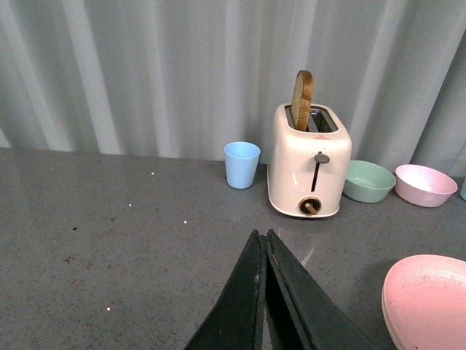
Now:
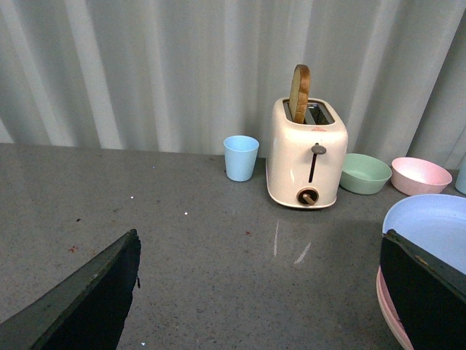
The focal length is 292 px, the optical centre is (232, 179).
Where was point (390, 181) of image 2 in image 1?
[394, 189]
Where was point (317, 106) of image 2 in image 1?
[320, 113]
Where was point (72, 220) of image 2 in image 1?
[68, 229]
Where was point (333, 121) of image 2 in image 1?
[336, 128]
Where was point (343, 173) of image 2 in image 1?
[346, 181]
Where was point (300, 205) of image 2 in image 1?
[302, 214]
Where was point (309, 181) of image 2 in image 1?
[312, 190]
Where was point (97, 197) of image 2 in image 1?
[94, 205]
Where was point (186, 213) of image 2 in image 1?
[185, 221]
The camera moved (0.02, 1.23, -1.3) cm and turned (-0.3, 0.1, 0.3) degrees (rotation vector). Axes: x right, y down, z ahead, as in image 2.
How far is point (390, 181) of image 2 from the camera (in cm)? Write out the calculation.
Same point in image 1: (394, 189)
Lens distortion: small
Without the rotation = (394, 189) rotated by (0.3, -0.1, -0.3) degrees = (393, 187)
Shift in y = 187 − 181 = 6 px, too small to triangulate
Depth by eye ≈ 68.1 cm
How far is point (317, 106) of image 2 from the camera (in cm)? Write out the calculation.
Same point in image 1: (320, 113)
Lens distortion: small
Without the rotation = (320, 113) rotated by (0.3, -0.1, -0.3) degrees = (319, 111)
Shift in y = 111 − 106 = 5 px, too small to triangulate
Depth by eye ≈ 64.9 cm
